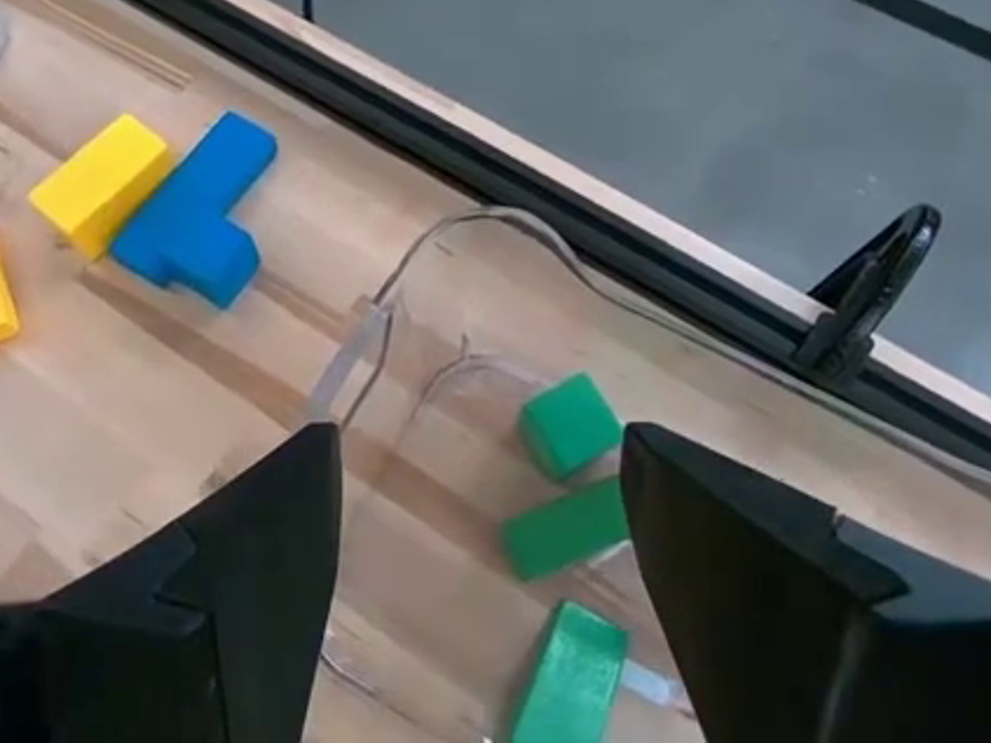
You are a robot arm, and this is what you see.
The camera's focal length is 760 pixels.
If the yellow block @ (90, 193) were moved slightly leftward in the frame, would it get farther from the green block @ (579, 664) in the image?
yes
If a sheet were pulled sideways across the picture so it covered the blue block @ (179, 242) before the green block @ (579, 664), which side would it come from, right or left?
left
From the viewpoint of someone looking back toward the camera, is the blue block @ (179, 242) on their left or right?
right
